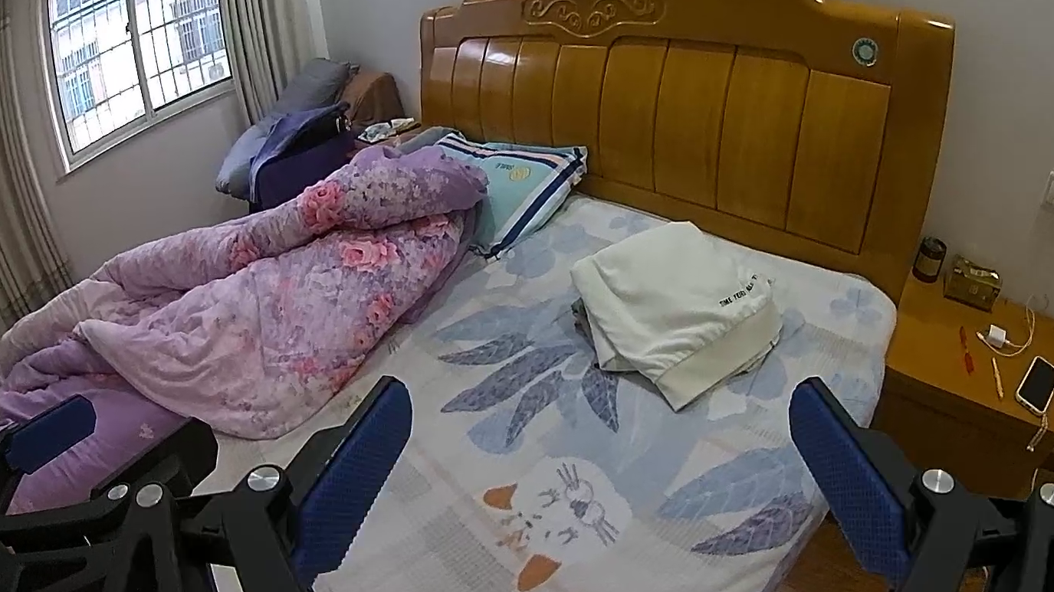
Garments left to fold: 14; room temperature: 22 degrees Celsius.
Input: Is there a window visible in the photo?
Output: Yes, there is a window visible in the photo.
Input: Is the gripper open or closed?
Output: The gripper is open.
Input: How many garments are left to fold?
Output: There are 14 garments left to fold.
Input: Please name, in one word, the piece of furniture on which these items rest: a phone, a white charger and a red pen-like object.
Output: Nightstand
Input: What distance separates the nightstand located at 981,364 from the camera in meters? Format: JSON
Output: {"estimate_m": 0.681}
